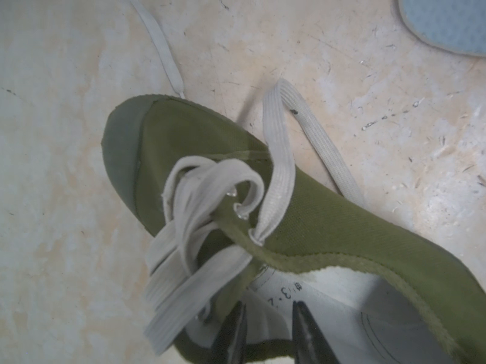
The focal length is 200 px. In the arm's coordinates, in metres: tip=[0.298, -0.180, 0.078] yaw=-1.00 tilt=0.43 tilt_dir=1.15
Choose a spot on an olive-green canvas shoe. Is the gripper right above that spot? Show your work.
Olive-green canvas shoe: pixel (312, 220)
Where the gripper would land: (283, 251)
Gap right in the picture ≈ 0.021 m
Gap up in the picture ≈ 0.041 m
Picture right, in the arm's axes = (cos(yaw), sin(yaw)) = (cos(-1.00), sin(-1.00)) = (0.540, -0.841)
Picture up, in the arm's axes = (-sin(yaw), cos(yaw)) = (0.841, 0.540)
Move = gap right × picture right + gap up × picture up = 0.021 × (0.540, -0.841) + 0.041 × (0.841, 0.540) = (0.046, 0.004) m
Goal = tip + move = (0.298, -0.180) + (0.046, 0.004) = (0.344, -0.176) m
Length of the move = √(0.046² + 0.004²) = 0.046 m
Lined up (within 0.02 m)? 0.046 ≥ 0.02, so no
